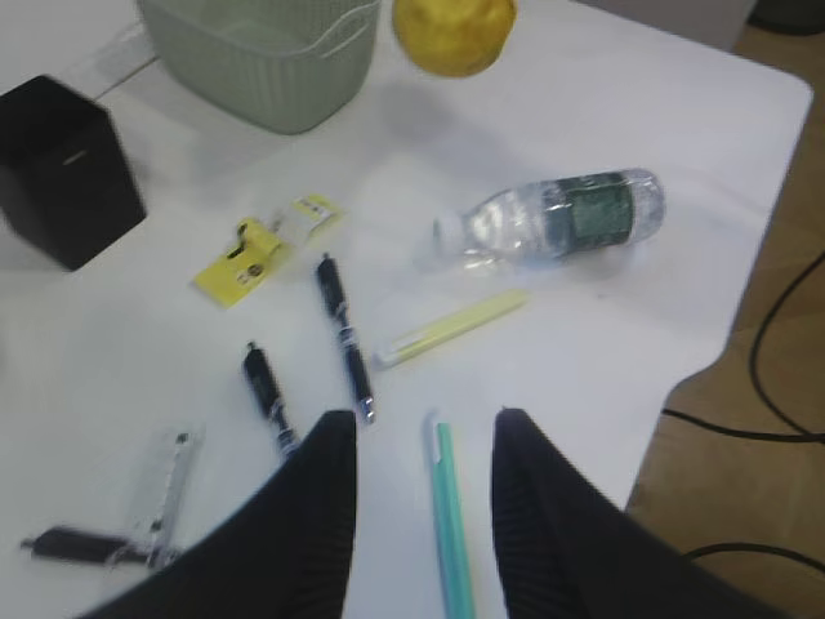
The separation between the fingertips and the pens at x=346, y=338 measures 33 cm.
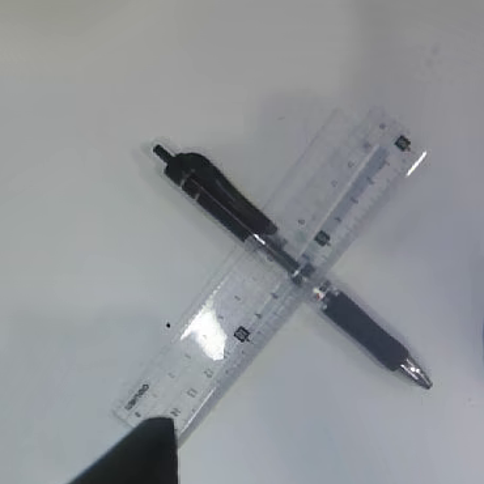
The separation between the fingertips and the black pen at x=301, y=267 measures 15 cm.
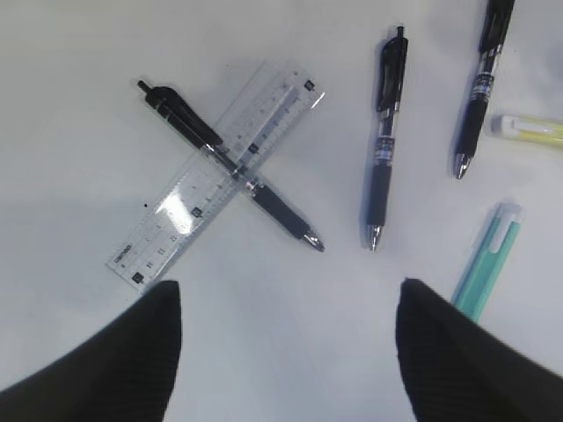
The separation between the fingertips and the ruler at x=189, y=207 measures 15 cm.
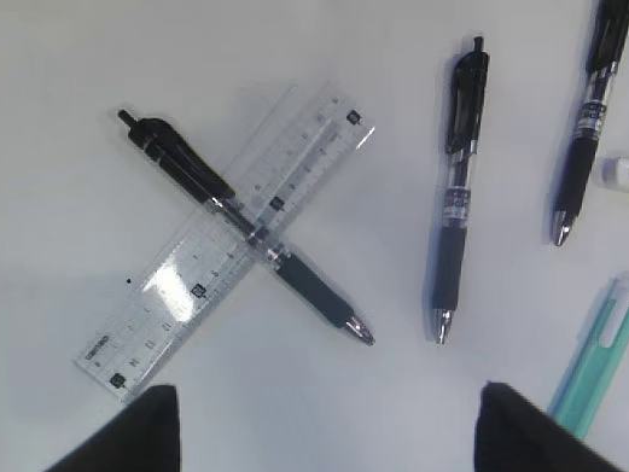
The separation between the fingertips and the mint-green pen at x=599, y=361 measures 21 cm.
